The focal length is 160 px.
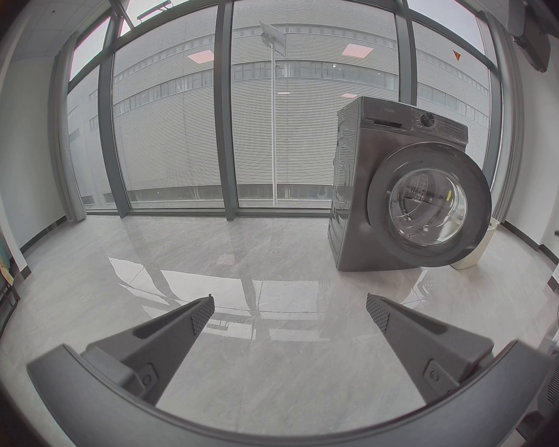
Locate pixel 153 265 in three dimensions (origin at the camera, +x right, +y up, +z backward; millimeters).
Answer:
(-813, -276, -897)

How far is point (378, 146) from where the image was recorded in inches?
20.52

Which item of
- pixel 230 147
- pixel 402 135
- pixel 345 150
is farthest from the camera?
pixel 230 147

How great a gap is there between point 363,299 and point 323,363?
1.157 ft

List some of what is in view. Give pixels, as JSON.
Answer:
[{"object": "basket", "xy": [475, 258]}, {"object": "door", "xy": [429, 203]}]

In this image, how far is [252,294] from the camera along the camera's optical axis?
29.45 inches

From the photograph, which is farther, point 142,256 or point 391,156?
point 142,256

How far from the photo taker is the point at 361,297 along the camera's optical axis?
69.1cm

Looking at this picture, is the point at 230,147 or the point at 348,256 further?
the point at 230,147

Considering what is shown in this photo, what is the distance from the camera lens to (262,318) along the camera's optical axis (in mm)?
635

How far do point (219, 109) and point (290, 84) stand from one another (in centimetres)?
57.2

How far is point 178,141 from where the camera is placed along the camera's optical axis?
4.037 ft

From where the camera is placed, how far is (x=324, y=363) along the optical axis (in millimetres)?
459

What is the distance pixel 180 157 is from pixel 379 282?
1.78 m

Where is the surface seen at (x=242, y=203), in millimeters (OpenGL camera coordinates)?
(-348, 185, -1521)

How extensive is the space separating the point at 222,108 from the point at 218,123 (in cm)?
12.0

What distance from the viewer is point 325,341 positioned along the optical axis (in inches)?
20.98

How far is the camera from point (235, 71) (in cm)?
96.2
